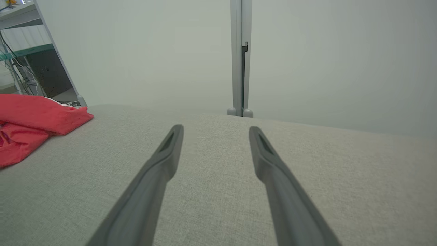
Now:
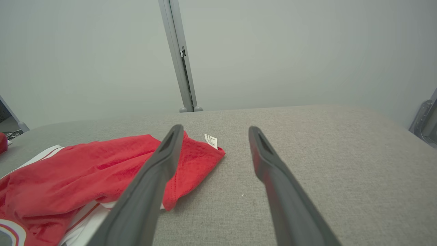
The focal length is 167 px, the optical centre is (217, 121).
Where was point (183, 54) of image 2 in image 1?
[244, 50]
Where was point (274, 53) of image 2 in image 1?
[357, 61]
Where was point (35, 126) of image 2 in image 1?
[93, 103]
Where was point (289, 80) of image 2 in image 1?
[368, 96]
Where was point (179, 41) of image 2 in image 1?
[243, 35]
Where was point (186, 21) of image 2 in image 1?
[257, 13]
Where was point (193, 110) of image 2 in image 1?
[242, 112]
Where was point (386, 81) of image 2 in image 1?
out of view
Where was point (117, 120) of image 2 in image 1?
[169, 113]
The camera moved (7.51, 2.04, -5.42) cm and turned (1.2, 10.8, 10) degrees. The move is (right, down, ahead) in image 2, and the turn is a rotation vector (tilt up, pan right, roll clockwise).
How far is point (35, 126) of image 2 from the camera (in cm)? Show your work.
Same point in image 1: (93, 103)
Lens distortion: too large to triangulate
Depth by eye ≈ 91.5 cm
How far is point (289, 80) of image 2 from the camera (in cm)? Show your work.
Same point in image 1: (368, 96)
Lens distortion: too large to triangulate
Depth by eye ≈ 65.9 cm
